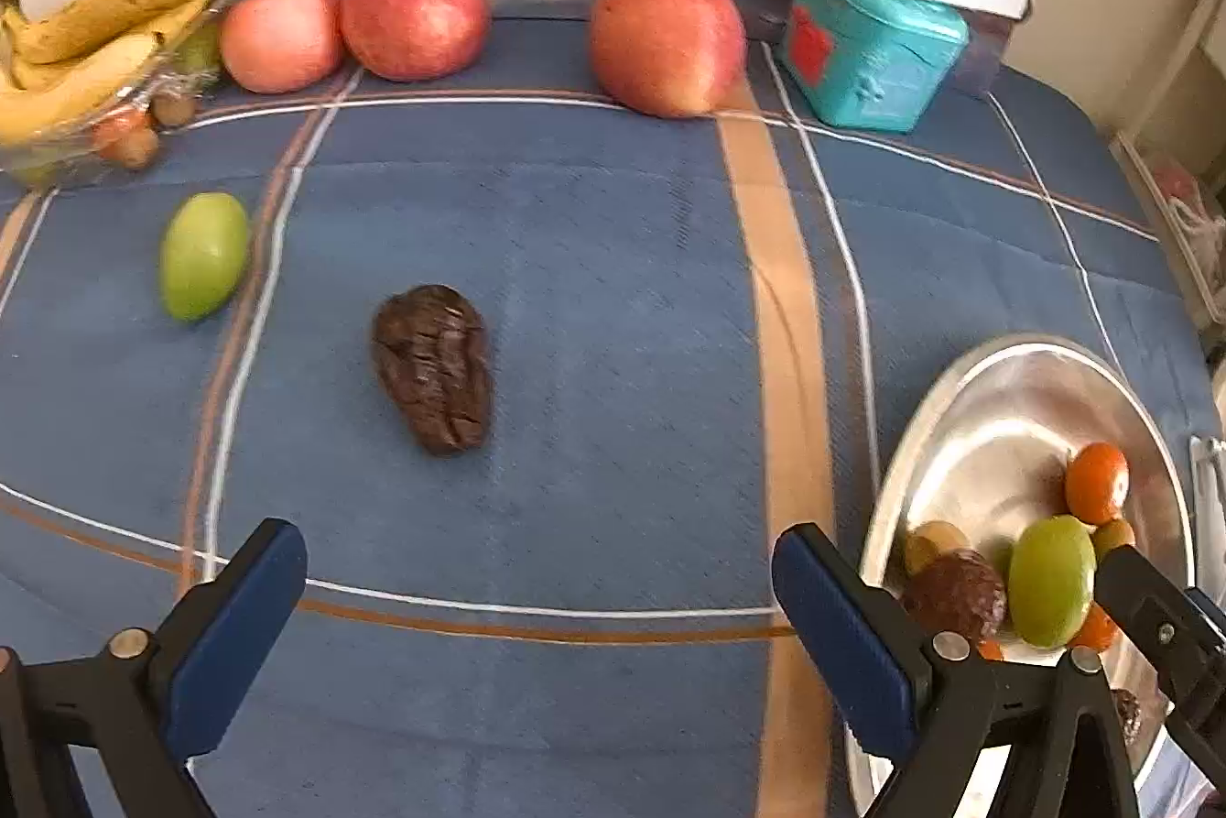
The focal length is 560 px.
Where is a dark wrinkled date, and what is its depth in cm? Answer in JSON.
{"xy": [434, 369], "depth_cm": 17.1}
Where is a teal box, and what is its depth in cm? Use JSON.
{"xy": [869, 49], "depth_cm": 20.3}
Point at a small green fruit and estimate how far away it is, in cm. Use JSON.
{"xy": [205, 256], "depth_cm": 19.0}
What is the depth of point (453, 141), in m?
0.240
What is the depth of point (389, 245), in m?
0.215
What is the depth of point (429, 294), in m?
0.179
